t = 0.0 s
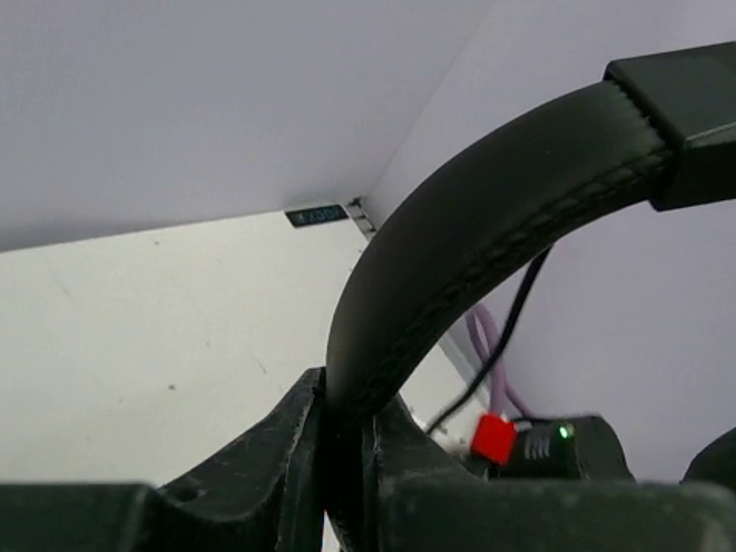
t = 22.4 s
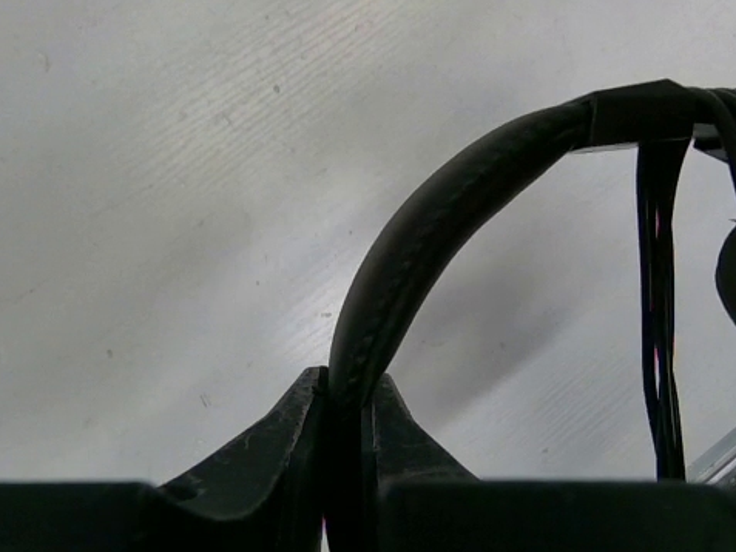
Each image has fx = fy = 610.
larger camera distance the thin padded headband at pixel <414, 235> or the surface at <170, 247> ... the surface at <170, 247>
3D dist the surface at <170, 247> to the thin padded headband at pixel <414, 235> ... 7 inches
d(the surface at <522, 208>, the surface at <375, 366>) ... 8 inches
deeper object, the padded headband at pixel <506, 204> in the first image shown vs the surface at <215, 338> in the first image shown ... the surface at <215, 338> in the first image shown
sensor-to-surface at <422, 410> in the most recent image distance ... 12 inches
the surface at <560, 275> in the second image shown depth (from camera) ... 12 inches
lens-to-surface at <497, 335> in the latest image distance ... 12 inches
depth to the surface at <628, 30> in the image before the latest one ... 27 inches
